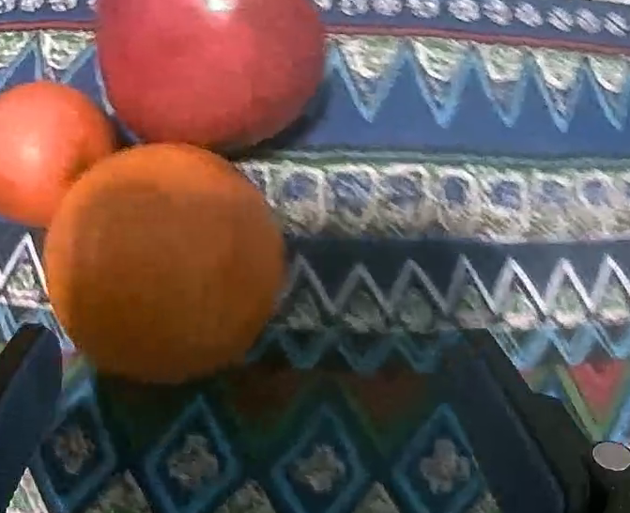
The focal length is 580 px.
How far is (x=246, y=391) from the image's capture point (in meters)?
0.17

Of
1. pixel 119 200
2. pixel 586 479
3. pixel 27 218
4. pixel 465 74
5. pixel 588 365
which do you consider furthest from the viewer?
pixel 465 74

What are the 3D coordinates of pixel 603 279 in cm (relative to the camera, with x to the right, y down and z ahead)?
(9.8, 1.0, 18.0)

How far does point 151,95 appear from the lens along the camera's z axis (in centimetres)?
14.2

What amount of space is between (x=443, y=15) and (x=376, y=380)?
136 mm

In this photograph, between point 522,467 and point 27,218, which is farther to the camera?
point 27,218

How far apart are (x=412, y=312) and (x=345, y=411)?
0.04 metres

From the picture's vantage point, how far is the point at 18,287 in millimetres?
170

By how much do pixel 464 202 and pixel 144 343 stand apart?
11.4 centimetres

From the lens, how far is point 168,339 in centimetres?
12.9

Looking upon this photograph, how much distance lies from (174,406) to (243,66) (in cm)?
9.9

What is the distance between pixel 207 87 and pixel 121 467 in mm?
111

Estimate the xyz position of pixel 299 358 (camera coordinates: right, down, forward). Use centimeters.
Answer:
(-0.4, 3.0, 17.2)

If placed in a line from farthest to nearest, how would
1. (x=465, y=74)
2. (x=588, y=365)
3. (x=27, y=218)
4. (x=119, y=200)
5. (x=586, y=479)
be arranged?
1. (x=465, y=74)
2. (x=588, y=365)
3. (x=27, y=218)
4. (x=119, y=200)
5. (x=586, y=479)

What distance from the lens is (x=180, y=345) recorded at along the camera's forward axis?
0.13 meters

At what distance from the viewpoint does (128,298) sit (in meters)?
0.13

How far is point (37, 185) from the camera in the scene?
14.5 cm

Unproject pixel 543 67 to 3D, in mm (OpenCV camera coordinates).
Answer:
(89, -70, 203)

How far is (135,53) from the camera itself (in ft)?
0.45

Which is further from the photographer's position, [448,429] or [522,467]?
[448,429]

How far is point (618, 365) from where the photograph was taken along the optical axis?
172 mm

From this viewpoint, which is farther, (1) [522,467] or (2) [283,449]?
(2) [283,449]

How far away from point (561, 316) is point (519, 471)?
10.5 cm
